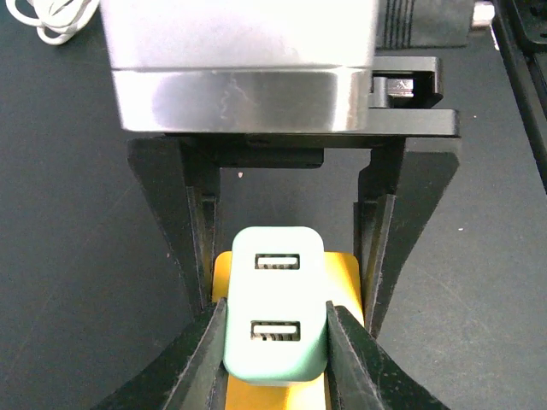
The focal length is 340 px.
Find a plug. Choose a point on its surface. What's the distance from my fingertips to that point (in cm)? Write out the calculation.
Where the fingertips would meet: pixel (276, 323), depth ≈ 9.6 cm
Plug: pixel (276, 320), depth ≈ 8.4 cm
Ahead = object depth - fingertip depth = 8.4 - 9.6 = -1.2 cm
Right of the fingertips ≈ 0.0 cm
Down from the fingertips ≈ -0.5 cm
Total distance = √(ahead² + right² + down²) = √((-1.2)² + 0.0² + (-0.5)²) = 1.3 cm
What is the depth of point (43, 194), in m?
0.26
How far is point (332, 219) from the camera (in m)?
0.24
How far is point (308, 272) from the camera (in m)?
0.09
